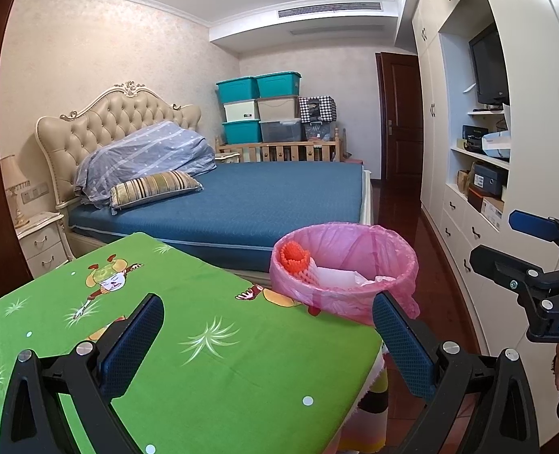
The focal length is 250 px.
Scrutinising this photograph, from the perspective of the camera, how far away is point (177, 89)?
255.7 cm

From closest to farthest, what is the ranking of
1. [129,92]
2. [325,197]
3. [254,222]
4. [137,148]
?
[254,222] < [325,197] < [137,148] < [129,92]

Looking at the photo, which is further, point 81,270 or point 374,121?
point 374,121

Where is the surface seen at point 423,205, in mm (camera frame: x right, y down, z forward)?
(1614, -241, 2460)

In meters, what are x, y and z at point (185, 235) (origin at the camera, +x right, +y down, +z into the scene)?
(-0.386, 0.034, 0.980)

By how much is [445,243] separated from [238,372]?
192.4 cm

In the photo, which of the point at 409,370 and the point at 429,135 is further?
the point at 429,135

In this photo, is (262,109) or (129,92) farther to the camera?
(262,109)

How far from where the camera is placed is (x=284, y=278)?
337 mm

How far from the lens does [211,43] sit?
9.820 ft

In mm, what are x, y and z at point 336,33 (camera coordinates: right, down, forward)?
(899, -2944, 2892)

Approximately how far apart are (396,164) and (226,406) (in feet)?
12.578

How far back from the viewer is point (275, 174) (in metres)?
1.749

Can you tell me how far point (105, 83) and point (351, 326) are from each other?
2.635 meters

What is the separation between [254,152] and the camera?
11.171 feet

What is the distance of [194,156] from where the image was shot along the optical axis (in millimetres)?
2031

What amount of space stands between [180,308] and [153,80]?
2862 millimetres

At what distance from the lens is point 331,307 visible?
29.9 cm

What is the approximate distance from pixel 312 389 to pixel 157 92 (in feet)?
9.883

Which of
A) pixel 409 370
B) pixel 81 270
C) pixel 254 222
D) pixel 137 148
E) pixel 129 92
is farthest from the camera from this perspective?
pixel 129 92

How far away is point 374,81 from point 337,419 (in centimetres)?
415.2

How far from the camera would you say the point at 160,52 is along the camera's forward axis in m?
2.169

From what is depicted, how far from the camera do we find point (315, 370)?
221mm
